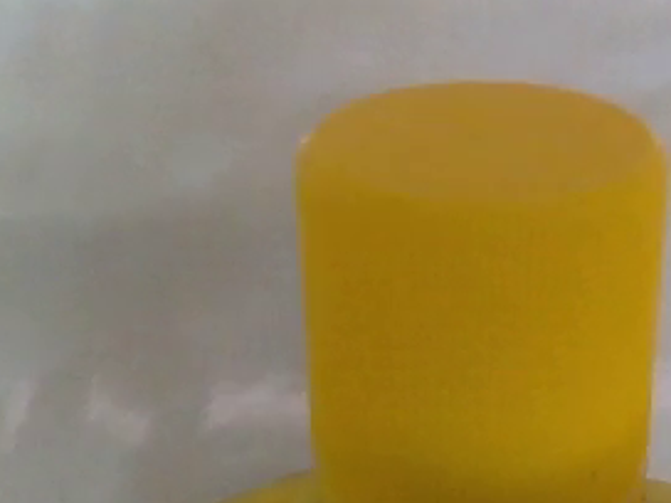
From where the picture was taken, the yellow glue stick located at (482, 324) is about 57 millimeters away.
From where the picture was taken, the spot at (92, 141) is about 117 millimeters away.
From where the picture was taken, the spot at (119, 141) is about 117 millimeters away.
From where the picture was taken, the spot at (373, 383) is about 62 millimeters away.
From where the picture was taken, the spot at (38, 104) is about 115 millimeters away.
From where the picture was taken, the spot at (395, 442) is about 64 millimeters away.
